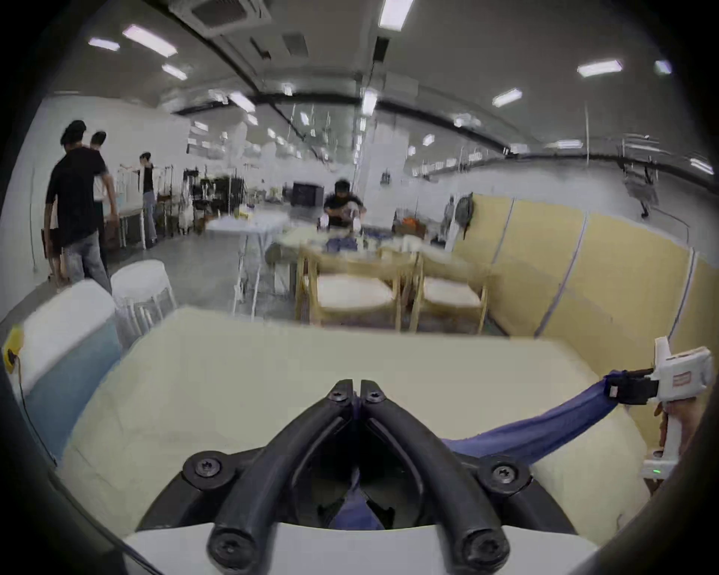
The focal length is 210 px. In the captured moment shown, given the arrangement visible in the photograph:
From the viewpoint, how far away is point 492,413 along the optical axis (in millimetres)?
457

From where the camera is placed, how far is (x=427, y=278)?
5.107 ft

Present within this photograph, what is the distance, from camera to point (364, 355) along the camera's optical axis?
64.5 cm

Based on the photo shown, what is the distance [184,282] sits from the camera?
5.968ft

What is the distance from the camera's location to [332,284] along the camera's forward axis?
118.7cm

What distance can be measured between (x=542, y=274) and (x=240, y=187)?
7199mm

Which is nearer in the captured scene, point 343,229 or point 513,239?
point 513,239

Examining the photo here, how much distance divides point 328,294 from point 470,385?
76.4 centimetres

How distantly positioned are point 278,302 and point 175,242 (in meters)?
3.155

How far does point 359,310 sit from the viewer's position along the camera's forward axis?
102.4 centimetres

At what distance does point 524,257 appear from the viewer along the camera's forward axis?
5.374 ft

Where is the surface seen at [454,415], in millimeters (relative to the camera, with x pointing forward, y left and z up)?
(456, -248, -331)

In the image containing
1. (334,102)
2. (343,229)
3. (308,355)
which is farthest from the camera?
(334,102)

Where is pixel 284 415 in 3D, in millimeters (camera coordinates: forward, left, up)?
(401, 166, -282)

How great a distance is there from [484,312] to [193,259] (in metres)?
3.469

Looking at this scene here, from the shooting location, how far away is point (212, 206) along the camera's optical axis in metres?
4.570

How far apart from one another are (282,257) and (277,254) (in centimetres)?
5.2

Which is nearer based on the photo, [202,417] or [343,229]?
[202,417]

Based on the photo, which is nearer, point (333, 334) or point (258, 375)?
point (258, 375)

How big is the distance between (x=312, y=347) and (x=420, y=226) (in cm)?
634.3

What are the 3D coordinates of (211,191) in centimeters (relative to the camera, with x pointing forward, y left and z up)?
(441.1, 395.4, 261.0)

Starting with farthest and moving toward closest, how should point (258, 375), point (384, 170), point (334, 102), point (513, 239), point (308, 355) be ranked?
1. point (384, 170)
2. point (334, 102)
3. point (513, 239)
4. point (308, 355)
5. point (258, 375)

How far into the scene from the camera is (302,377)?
1.703ft
